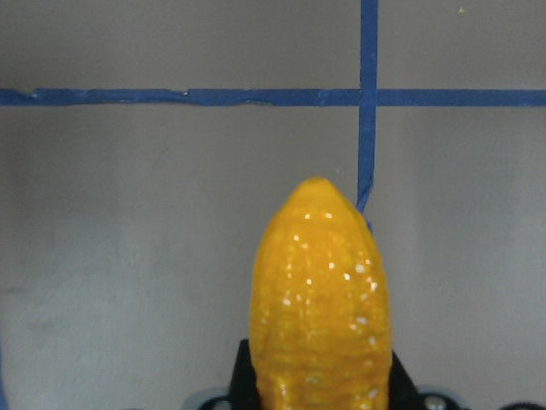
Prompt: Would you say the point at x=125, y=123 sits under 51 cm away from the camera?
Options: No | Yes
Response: Yes

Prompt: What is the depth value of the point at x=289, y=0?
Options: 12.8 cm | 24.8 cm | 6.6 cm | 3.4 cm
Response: 24.8 cm

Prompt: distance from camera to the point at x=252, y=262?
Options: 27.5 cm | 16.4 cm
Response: 27.5 cm

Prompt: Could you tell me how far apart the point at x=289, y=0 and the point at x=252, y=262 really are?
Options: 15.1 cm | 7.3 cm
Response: 15.1 cm

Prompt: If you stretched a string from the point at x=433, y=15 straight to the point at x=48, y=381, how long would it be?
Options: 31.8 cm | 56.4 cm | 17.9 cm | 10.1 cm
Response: 31.8 cm

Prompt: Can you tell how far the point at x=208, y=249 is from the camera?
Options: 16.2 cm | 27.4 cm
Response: 27.4 cm

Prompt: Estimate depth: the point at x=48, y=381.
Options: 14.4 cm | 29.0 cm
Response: 29.0 cm

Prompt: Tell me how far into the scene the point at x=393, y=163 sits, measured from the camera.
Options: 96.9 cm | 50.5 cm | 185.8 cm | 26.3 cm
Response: 26.3 cm

